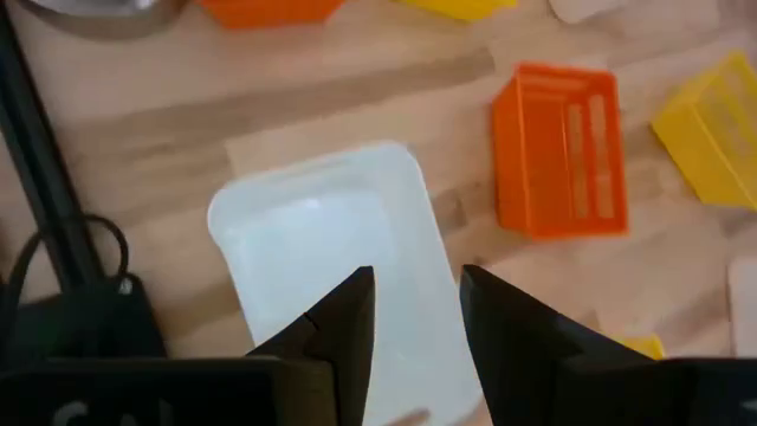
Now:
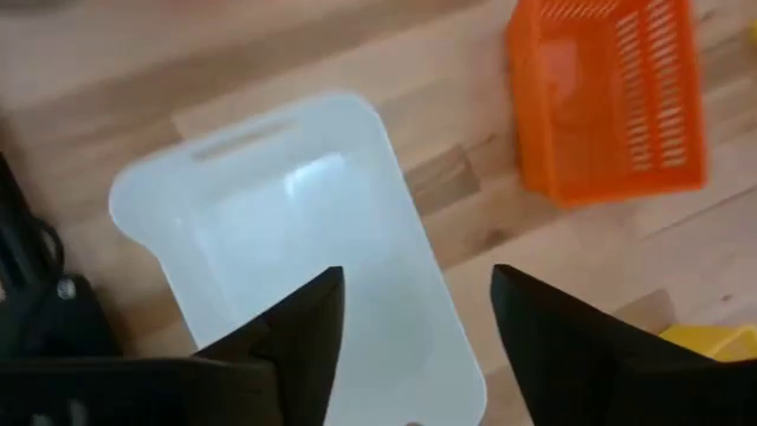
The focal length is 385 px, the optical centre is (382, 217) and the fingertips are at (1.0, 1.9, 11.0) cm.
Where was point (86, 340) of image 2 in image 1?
[139, 333]
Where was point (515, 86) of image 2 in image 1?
[496, 147]
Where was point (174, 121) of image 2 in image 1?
[226, 147]
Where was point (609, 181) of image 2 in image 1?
[561, 224]
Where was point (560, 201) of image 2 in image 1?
[531, 236]
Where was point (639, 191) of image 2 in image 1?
[585, 232]
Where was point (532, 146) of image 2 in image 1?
[513, 192]
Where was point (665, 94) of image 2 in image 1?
[600, 161]
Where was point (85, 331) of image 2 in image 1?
[136, 329]
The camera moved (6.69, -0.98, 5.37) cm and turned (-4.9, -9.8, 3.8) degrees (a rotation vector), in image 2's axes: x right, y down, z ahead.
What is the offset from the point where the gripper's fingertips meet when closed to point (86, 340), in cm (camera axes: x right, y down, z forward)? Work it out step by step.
In image 1: (139, 333)
Lens distortion: small
Without the rotation = (139, 333) rotated by (4.9, 9.8, -3.8) degrees = (233, 302)
Disparity in x = 233 - 86 = 147 px
Pixels from centre = 233 - 382 = -149 px
Depth = (focal length * move right - pixels from centre * move ahead) / disparity = (385 * 6.69 - (-149) * 5.37) / 147 = (2575.65 - (-800.13)) / 147 = 3375.78 / 147 = 23.0 cm
Right of the camera ~ -17.9 cm
Down from the camera ~ 7.5 cm
From the fingertips = (right, down, depth) - fingertips = (-17.9, 7.5, 23.0) - (1.0, 1.9, 11.0) = (-18.9, 5.6, 12.0) cm
Between the fingers? no
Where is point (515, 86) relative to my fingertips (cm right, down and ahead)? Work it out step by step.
In image 1: (496, 147)
Lens distortion: small
Without the rotation = (496, 147) rotated by (4.9, 9.8, -3.8) degrees = (569, 96)
Disparity in x = 569 - 515 = 54 px
Pixels from centre = 569 - 382 = 187 px
Depth = (focal length * move right - pixels from centre * move ahead) / disparity = (385 * 6.69 - 187 * 5.37) / 54 = (2575.65 - 1004.19) / 54 = 1571.46 / 54 = 29.1 cm
Right of the camera = (x - centre x) * depth / focal length = (515 - 382) * 29.1 / 385 = 10.1 cm
Down from the camera = (y - centre y) * depth / focal length = (86 - 217) * 29.1 / 385 = -9.9 cm
From the fingertips = (right, down, depth) - fingertips = (10.1, -9.9, 29.1) - (1.0, 1.9, 11.0) = (9.1, -11.8, 18.1) cm
Between the fingers? no
